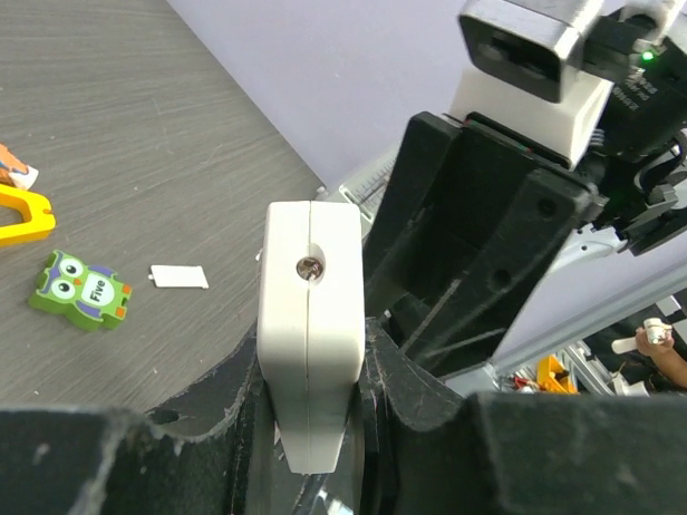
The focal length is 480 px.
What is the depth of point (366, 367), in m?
0.100
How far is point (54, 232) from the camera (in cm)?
41.9
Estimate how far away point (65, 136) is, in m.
0.490
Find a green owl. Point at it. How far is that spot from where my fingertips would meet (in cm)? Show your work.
Where the fingertips would meet: pixel (318, 319), depth ≈ 14.9 cm
Green owl: pixel (80, 292), depth ≈ 38.5 cm
Ahead = object depth - fingertip depth = 38.5 - 14.9 = 23.6 cm
Right of the fingertips ≈ -19.6 cm
Down from the fingertips ≈ 0.8 cm
Distance = √(ahead² + right² + down²) = √(23.6² + (-19.6)² + 0.8²) = 30.7 cm
